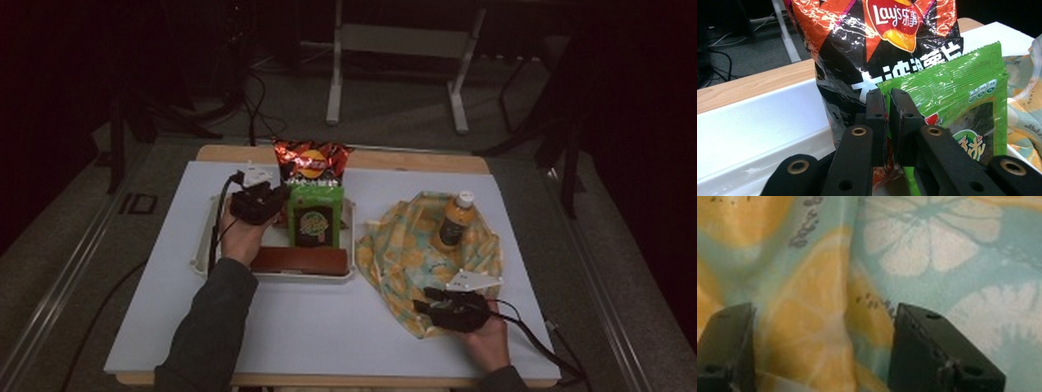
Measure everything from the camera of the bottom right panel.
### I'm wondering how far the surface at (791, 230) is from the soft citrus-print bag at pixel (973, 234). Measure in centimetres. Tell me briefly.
They're about 5.0 centimeters apart.

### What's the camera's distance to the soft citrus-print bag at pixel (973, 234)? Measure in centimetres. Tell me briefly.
Estimated at 12.4 centimeters.

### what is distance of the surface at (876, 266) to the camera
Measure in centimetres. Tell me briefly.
Close to 12.5 centimeters.

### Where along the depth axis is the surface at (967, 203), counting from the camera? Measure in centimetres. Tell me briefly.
It's 13.4 centimeters away.

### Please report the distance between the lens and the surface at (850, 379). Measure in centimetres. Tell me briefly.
Approximately 9.1 centimeters.

